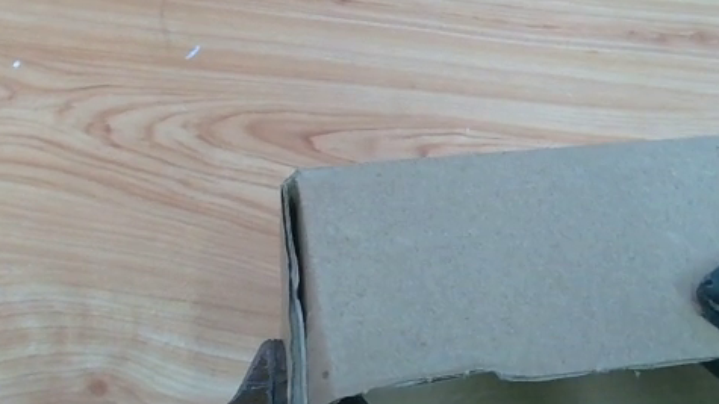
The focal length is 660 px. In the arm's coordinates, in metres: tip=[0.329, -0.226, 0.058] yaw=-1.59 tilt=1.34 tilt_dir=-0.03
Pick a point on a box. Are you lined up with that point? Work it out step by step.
Box: at (497, 271)
Where the gripper would land if it went straight down: (300, 358)
Offset right in the image ~ 0.029 m
Offset up in the image ~ -0.002 m
Image right, in the arm's axes = (cos(yaw), sin(yaw)) = (cos(-1.59), sin(-1.59)) = (-0.019, -1.000)
Image up, in the arm's axes = (-sin(yaw), cos(yaw)) = (1.000, -0.019)
Move = offset right * image right + offset up * image up = 0.029 * (-0.019, -1.000) + (-0.002) * (1.000, -0.019) = (-0.003, -0.029) m
Goal = tip + move = (0.329, -0.226) + (-0.003, -0.029) = (0.326, -0.255) m
Distance to move = sqrt((-0.003)**2 + (-0.029)**2) = 0.029 m
Lined up (within 0.02 m)? 0.029 >= 0.02, so no
